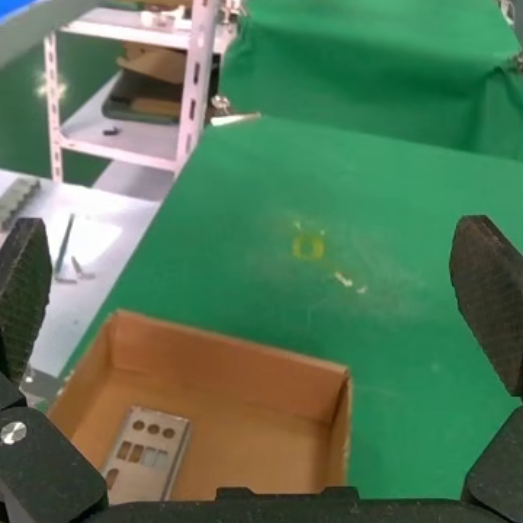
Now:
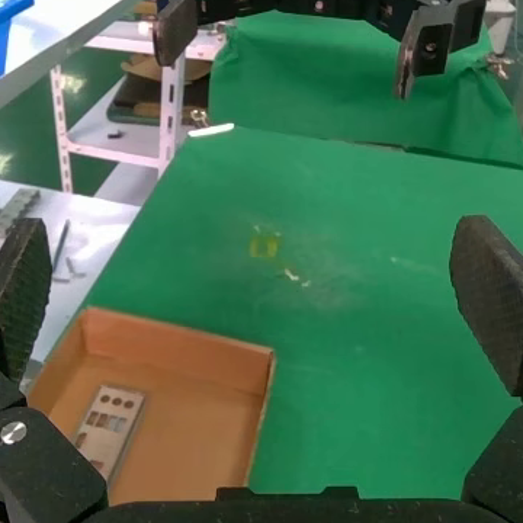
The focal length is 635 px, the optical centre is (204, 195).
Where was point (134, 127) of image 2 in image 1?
[131, 123]
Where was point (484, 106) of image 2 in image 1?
[512, 109]
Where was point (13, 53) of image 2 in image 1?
out of view
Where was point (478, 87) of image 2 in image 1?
[506, 88]
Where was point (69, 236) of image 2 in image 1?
[73, 232]
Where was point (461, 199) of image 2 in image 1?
[514, 201]
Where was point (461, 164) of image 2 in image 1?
[511, 164]
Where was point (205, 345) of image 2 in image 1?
[264, 359]
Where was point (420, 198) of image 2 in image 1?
[474, 198]
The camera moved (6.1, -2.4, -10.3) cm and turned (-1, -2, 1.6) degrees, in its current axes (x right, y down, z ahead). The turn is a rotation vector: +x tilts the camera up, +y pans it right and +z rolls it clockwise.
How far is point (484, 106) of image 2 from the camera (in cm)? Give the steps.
Same point in image 1: (512, 109)
Lens distortion: small
Corrected for the turn = (512, 109) rotated by (1, 2, -1.6) degrees = (538, 87)
Disparity in x = 538 − 484 = 54 px
Pixels from centre = 538 − 204 = 334 px
Depth = (focal length × move right − pixels from centre × move ahead) ÷ disparity = (635 × 6.1 − 334 × (-10.3)) ÷ 54 = (3873.5 − (-3440.2)) ÷ 54 = 7313.7 ÷ 54 = 135.4 cm
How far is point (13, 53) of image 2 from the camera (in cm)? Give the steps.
Same point in image 1: out of view, so can't triangulate
Depth ≈ 48.3 cm
